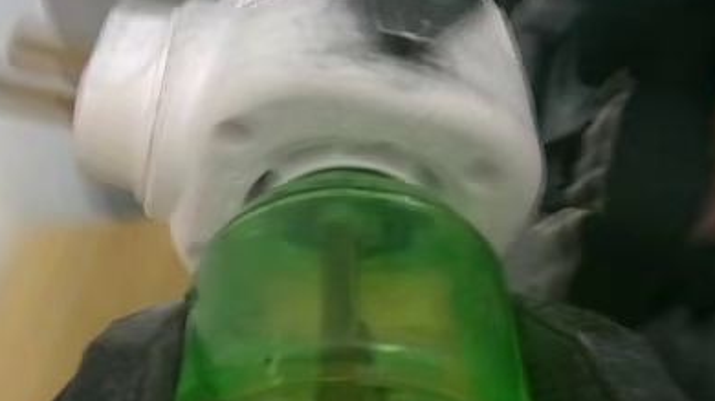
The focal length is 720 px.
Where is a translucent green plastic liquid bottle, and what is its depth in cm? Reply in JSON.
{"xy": [351, 389], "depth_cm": 7.5}
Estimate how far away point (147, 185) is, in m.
0.11
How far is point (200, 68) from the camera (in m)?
0.11
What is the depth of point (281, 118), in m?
0.09
